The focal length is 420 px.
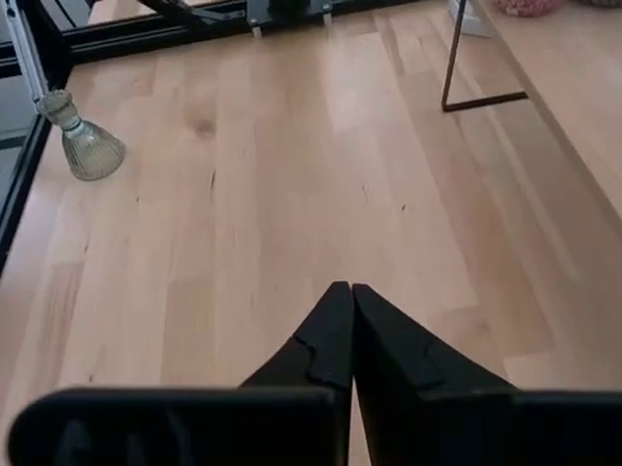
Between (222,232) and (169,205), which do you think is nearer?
(222,232)

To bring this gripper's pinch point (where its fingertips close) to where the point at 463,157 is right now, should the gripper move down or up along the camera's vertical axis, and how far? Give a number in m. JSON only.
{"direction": "up", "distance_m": 0.100}

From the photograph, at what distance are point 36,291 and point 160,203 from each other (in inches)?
5.96

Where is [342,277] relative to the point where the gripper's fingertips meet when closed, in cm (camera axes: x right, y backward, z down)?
(1.9, -28.2, 2.3)

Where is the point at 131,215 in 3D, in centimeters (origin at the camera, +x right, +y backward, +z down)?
(-19.9, -46.6, -1.9)

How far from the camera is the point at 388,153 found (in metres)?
0.47

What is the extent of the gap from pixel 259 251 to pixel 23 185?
32.9cm

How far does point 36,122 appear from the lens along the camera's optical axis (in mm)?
577

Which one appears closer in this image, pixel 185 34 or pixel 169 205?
pixel 169 205

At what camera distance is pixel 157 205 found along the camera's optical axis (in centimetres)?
46.9

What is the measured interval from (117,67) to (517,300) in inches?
24.57

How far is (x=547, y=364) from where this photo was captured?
0.33 metres

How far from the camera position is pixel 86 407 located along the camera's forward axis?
0.03 m

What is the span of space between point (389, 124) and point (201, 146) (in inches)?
8.99

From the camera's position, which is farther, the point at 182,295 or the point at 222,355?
the point at 182,295

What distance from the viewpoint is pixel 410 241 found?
403 mm

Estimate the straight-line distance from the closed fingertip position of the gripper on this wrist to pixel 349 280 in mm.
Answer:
284

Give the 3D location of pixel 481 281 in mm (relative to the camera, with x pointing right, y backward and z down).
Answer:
(152, -371, 43)

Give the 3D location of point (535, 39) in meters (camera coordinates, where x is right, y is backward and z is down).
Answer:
(0.173, -0.319, -0.149)

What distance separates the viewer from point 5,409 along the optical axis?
36.3cm

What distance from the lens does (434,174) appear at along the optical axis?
1.455ft

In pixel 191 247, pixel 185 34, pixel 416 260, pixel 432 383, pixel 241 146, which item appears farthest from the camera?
pixel 185 34

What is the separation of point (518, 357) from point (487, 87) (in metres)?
0.33

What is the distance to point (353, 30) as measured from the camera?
1.981 ft

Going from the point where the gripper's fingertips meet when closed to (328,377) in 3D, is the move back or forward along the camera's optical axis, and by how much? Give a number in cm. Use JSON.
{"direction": "back", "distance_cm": 4.8}

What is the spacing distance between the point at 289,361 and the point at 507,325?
332mm

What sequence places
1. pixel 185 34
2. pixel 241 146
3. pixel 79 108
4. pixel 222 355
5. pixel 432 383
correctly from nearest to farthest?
pixel 432 383 < pixel 222 355 < pixel 241 146 < pixel 79 108 < pixel 185 34
